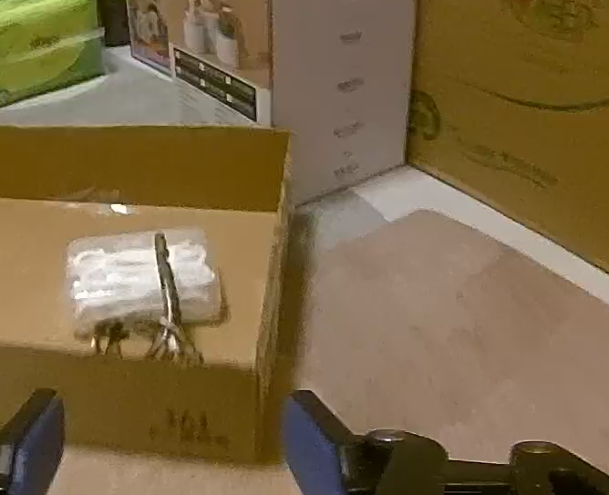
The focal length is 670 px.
The distance from the camera to the point at 523,270 comes out to 42.5 cm.
The distance between the lens and the point at 450,252 is 43.8 cm.
Along the camera's viewing axis, the point at 601,241 is 41.8 cm out.
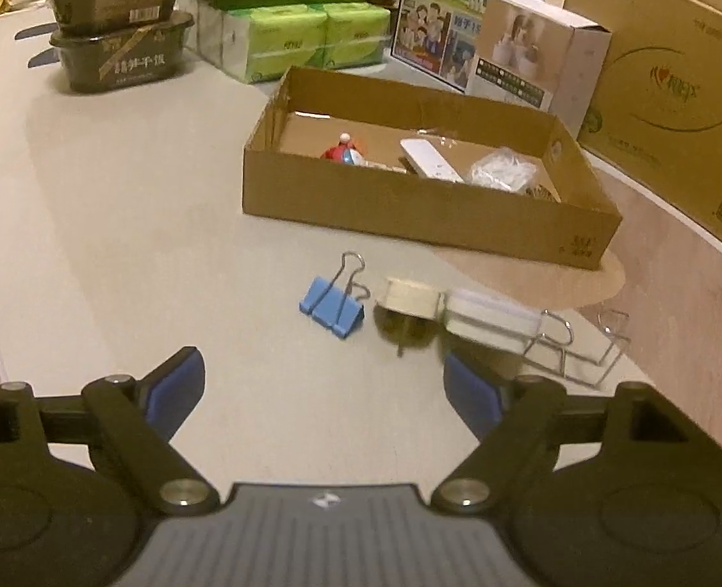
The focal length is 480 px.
The distance from the camera to the point at 263,60 comes out to 57.0 cm.
The distance between the lens and the point at 353,173 is 35.6 cm.
Along the camera's viewing axis, the point at 170,159 is 43.3 cm out.
